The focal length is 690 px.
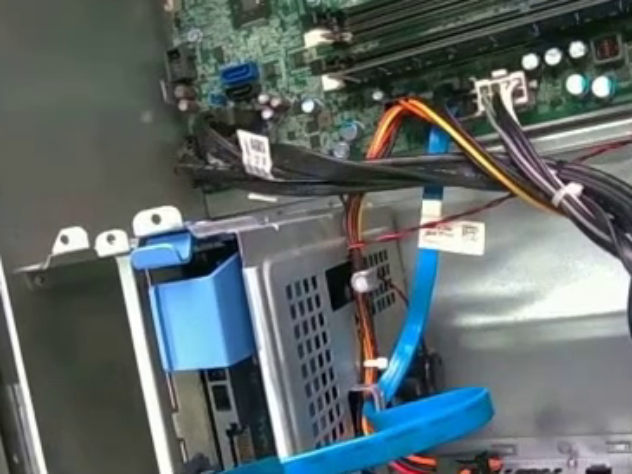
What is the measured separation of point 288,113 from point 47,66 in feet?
0.371

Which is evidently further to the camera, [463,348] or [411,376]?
[463,348]

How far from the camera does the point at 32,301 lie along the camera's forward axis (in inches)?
8.83

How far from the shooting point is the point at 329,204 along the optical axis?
0.900ft

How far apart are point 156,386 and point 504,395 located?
18.0 centimetres

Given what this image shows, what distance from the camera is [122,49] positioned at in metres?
0.313

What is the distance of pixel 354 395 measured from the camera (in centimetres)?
25.3

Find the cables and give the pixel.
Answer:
(347, 457)

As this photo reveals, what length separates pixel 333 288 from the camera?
0.250 m

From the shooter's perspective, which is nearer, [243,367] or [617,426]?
[243,367]

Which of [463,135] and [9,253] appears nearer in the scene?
[9,253]

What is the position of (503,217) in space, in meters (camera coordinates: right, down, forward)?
(0.085, -0.009, 0.314)

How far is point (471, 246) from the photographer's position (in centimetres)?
26.0

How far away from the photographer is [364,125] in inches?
12.43

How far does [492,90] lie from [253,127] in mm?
114

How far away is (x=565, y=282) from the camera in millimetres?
305

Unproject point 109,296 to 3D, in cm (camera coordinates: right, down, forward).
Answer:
(-8.5, 2.5, 28.2)
